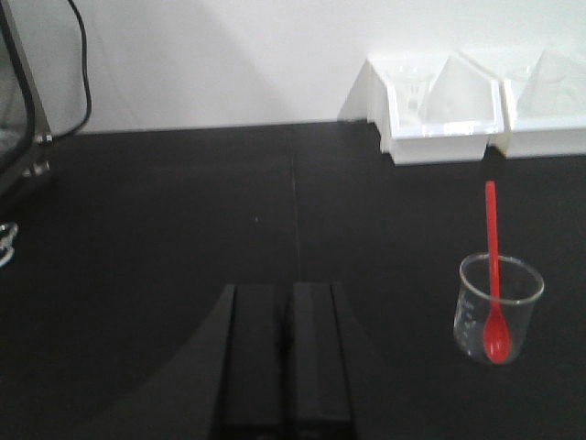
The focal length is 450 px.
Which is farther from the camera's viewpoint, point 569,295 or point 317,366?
point 569,295

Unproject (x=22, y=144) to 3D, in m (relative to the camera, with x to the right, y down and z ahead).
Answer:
(-0.367, -0.078, 0.645)

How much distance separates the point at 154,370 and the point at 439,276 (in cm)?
28.2

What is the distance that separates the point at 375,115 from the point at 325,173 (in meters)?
0.190

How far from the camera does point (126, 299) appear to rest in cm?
45.1

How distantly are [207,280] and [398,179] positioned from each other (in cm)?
31.2

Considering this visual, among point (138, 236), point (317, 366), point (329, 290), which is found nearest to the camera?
point (317, 366)

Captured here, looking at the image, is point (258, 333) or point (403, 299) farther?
point (403, 299)

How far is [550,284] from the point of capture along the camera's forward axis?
43.5 cm

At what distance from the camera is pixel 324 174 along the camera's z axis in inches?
25.95

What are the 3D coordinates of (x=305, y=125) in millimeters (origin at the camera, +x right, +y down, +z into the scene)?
(44, -137, 837)

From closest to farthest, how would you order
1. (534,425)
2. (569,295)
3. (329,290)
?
1. (329,290)
2. (534,425)
3. (569,295)

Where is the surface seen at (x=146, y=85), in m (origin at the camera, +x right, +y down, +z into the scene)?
(-0.244, -0.204, 0.814)

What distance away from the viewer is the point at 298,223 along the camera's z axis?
55.1 cm

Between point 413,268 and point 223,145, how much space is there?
1.378 feet

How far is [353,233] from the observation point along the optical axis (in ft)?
1.727

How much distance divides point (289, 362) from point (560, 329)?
0.389 meters

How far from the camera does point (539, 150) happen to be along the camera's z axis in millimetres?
662

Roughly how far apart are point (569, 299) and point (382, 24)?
0.534 m

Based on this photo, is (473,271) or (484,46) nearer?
(473,271)

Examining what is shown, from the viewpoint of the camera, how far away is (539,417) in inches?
12.56

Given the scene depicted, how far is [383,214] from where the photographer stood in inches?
22.00

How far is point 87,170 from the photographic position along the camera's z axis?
71.8cm
